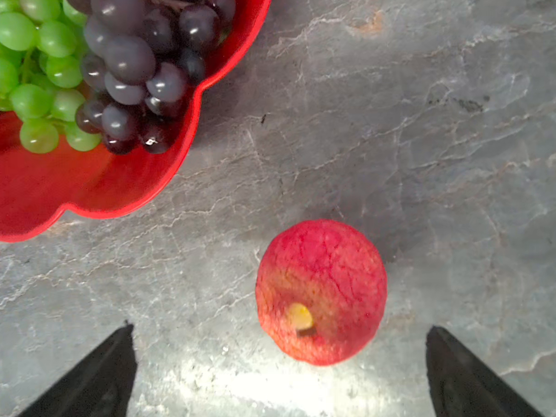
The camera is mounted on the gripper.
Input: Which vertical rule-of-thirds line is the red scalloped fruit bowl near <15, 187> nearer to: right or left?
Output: Left.
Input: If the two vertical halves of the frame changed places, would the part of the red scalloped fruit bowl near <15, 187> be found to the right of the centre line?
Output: Yes.
